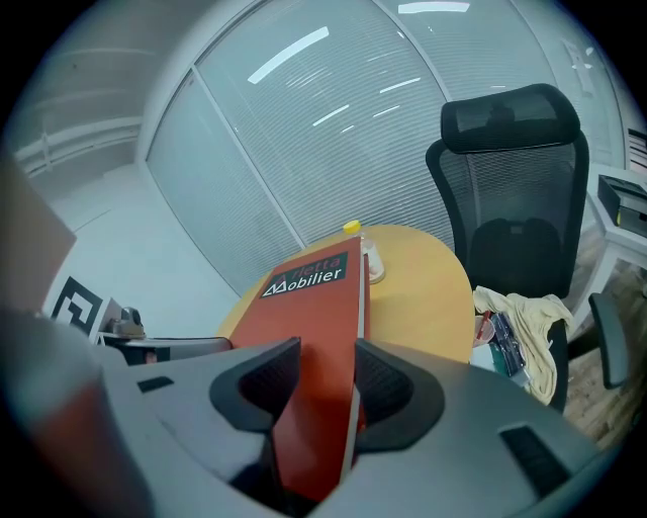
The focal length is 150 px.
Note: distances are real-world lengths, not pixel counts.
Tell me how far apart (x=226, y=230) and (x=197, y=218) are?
0.347 m

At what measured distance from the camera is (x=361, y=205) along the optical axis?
0.797 meters

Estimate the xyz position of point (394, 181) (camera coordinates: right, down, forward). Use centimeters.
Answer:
(35.0, -39.9, 68.8)

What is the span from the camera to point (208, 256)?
130.5cm

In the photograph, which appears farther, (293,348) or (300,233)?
(300,233)

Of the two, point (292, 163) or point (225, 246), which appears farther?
point (225, 246)

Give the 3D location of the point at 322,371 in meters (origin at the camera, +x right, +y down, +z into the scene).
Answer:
(-0.002, 0.082, 0.098)

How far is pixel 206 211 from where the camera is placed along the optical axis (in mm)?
1019

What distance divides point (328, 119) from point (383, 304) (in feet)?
2.731

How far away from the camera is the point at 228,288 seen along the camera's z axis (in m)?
1.505

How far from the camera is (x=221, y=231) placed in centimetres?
109.5

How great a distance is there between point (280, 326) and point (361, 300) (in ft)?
0.259

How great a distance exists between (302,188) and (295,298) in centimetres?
80.7

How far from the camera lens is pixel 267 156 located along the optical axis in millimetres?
738

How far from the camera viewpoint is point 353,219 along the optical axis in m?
0.849

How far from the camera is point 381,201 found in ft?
2.489

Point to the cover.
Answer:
(308,305)
